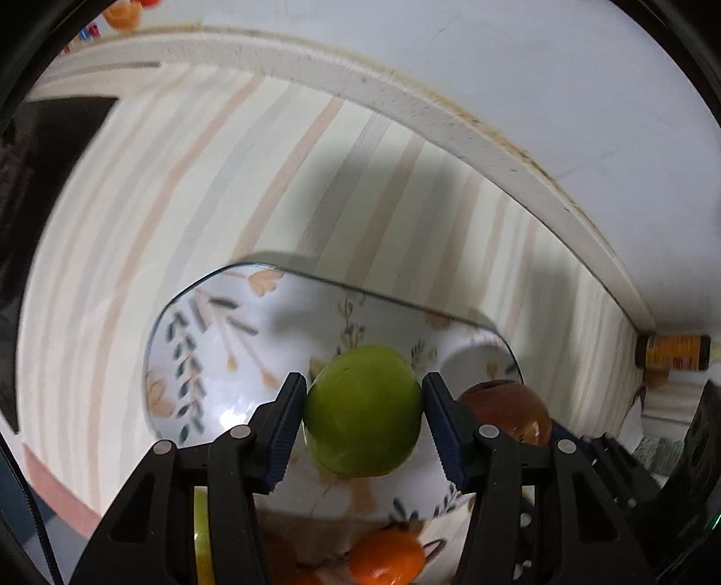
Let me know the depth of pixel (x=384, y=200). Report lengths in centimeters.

Around 19.8 centimeters.

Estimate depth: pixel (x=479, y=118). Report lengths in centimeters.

Around 17.4 centimeters.

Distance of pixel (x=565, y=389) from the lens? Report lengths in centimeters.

Around 24.5 centimeters.

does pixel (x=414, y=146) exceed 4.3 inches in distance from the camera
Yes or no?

Yes.

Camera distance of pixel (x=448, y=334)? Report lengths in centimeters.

Around 18.2 centimeters.

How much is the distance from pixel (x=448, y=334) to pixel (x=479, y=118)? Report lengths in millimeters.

Around 178 millimeters.

